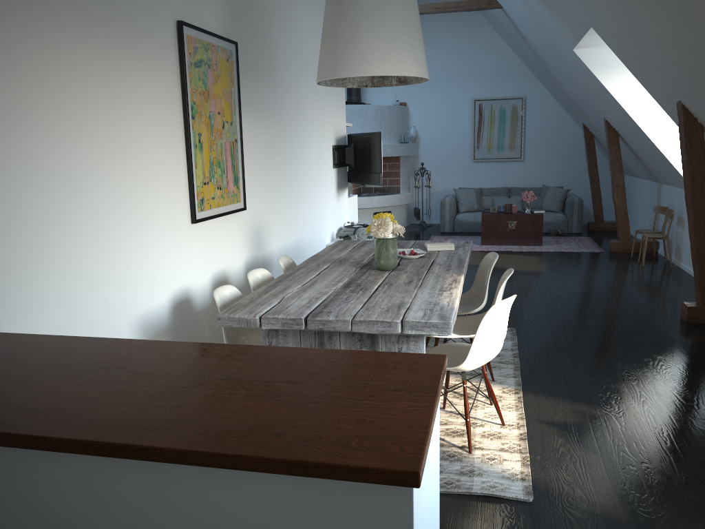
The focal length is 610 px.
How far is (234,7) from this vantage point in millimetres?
4313

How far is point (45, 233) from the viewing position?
8.32 feet

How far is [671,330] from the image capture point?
16.6 feet

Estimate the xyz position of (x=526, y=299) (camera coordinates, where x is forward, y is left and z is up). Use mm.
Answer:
(6193, -1763, -353)

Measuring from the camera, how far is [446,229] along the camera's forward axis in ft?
36.0

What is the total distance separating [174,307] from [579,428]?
240 centimetres

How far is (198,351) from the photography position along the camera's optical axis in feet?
6.57

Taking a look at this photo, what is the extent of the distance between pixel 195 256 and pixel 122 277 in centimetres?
78

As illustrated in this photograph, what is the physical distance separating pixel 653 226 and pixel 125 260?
23.7ft

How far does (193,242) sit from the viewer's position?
12.4ft

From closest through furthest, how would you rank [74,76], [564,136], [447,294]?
[74,76]
[447,294]
[564,136]

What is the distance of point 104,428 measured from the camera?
1461mm

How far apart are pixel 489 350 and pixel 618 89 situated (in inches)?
201

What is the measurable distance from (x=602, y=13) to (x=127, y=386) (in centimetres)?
489

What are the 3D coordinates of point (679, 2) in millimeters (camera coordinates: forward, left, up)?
(3597, -1928, 1543)

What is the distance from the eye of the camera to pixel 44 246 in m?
2.53

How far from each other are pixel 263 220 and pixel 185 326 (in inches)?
57.1

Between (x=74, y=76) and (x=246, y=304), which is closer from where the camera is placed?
(x=74, y=76)

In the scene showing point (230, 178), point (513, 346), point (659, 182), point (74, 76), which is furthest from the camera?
point (659, 182)

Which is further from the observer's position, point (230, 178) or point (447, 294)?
point (230, 178)

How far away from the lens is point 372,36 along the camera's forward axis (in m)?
3.42

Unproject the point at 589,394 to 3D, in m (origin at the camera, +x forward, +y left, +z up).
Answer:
(3.83, -1.49, -0.81)

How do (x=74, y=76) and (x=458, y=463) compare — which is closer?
(x=74, y=76)
